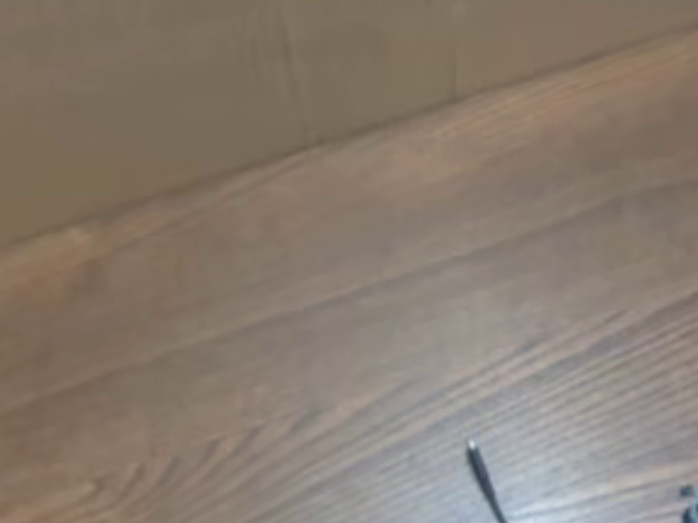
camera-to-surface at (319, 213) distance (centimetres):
71.2
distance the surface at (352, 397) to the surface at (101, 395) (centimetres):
21.2
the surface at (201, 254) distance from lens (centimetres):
70.2
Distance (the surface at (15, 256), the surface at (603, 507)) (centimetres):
55.6
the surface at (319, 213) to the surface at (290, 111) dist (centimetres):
9.6
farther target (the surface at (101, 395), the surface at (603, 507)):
surface at (101, 395)
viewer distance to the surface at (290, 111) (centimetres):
70.7
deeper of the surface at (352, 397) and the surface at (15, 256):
surface at (15, 256)
